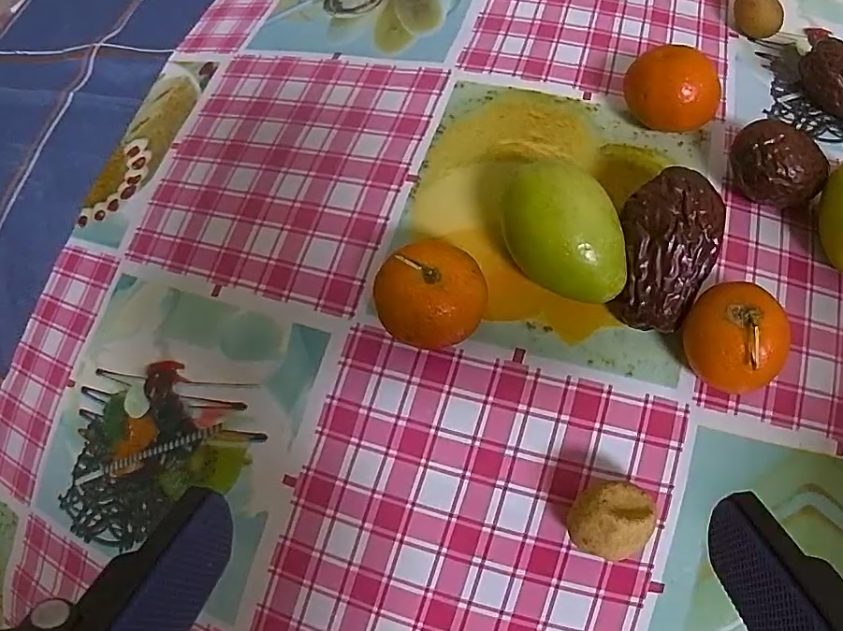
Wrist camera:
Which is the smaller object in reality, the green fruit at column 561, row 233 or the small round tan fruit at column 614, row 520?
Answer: the small round tan fruit
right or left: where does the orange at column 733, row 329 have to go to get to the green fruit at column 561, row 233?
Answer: left
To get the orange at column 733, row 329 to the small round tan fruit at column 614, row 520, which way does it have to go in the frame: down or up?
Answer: down
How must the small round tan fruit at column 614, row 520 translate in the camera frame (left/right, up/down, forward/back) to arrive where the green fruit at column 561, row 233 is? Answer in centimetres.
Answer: 1.2 centimetres left / 8.3 centimetres up / 2.2 centimetres forward
